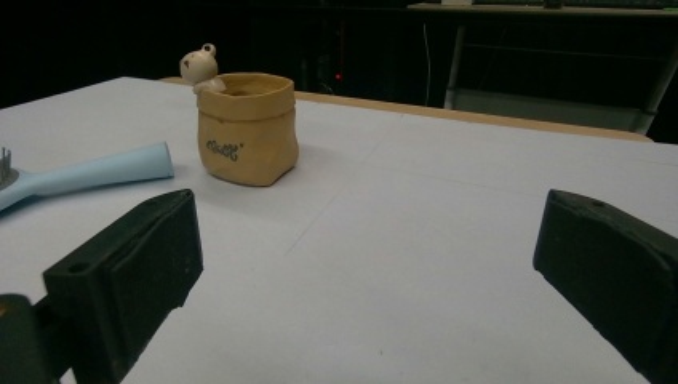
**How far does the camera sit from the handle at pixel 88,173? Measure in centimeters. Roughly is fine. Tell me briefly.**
In camera coordinates, the handle at pixel 88,173 has a depth of 28cm.

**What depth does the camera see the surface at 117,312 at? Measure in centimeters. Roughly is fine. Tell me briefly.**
The surface at 117,312 sits 6cm from the camera.

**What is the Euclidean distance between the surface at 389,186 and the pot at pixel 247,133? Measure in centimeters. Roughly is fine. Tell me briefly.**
The surface at 389,186 and the pot at pixel 247,133 sit about 12cm from each other.

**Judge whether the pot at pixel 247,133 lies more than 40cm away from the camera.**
nope

